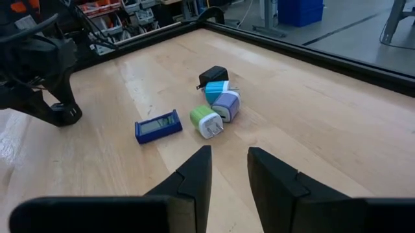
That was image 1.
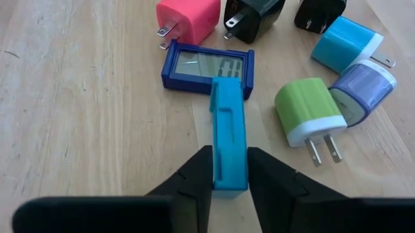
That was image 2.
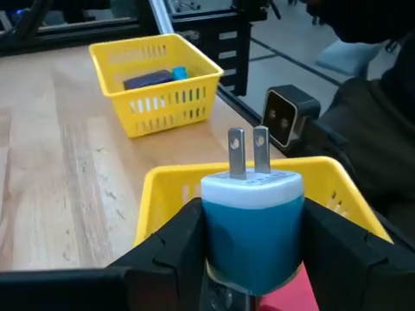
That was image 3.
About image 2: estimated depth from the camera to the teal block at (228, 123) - 0.11 m
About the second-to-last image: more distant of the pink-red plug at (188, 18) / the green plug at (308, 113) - the pink-red plug
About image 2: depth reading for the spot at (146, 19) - 0.18 m
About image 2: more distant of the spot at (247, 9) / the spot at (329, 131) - the spot at (247, 9)
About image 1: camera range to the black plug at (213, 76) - 0.34 m
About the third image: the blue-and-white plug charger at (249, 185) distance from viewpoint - 0.08 m
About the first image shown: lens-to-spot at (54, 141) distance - 0.33 m
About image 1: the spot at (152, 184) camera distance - 0.23 m
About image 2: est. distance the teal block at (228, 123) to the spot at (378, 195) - 0.11 m
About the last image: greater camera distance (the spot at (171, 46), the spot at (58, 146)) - the spot at (171, 46)
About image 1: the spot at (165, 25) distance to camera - 2.30 m
